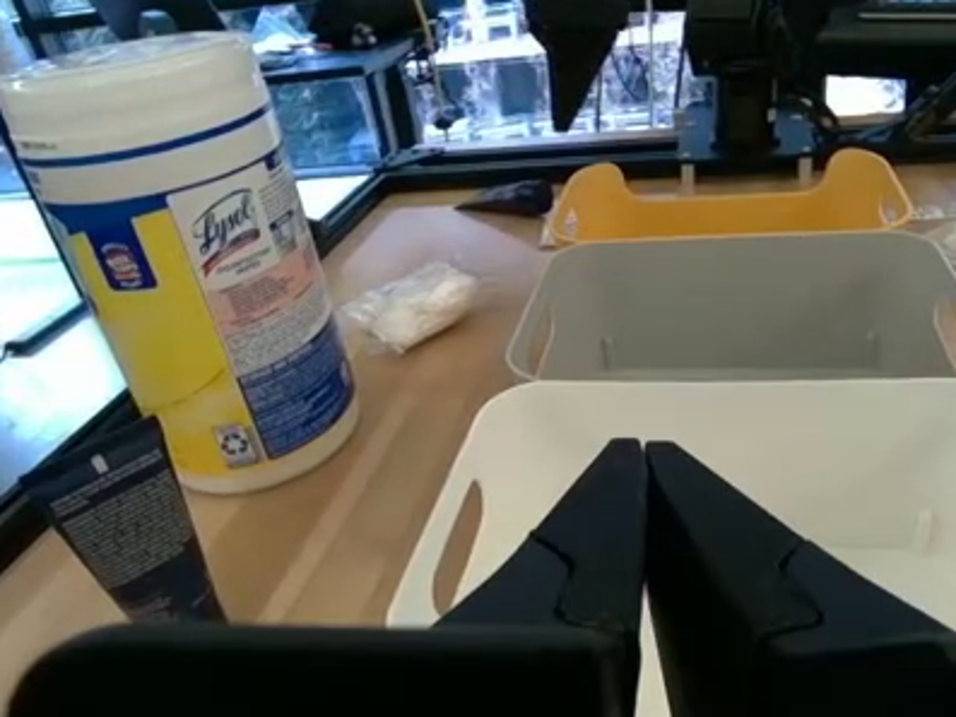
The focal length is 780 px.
Question: Would the white tray at pixel (904, 470) appear on the left or right if this photo were shown unmirrored?
Answer: right

Question: If an object sitting exactly at the photo's centre swapped places with the white tray at pixel (904, 470), which way would the white tray at pixel (904, 470) move, left or right?
Answer: left

